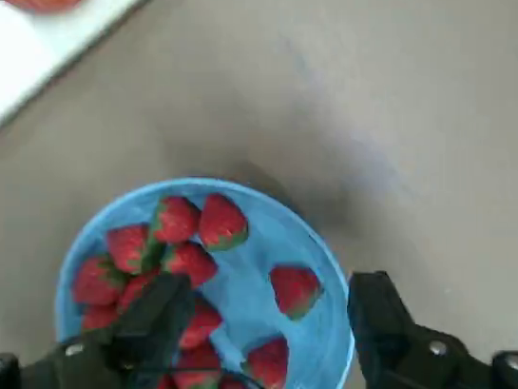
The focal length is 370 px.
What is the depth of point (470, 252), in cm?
24.8
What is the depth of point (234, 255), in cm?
25.2
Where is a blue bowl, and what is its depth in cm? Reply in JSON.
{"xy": [319, 340], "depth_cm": 25.3}
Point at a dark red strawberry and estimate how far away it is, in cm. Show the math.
Pixel: (100, 283)
Edges: (89, 303), (111, 259)
Apparent size = sqrt((111 - 89)^2 + (303 - 259)^2) = 49 px
True size ≈ 3.2 cm
Depth = focal length * true size / apparent size = 370 * 3.2 / 49 = 24.2 cm
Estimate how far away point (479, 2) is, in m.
0.226
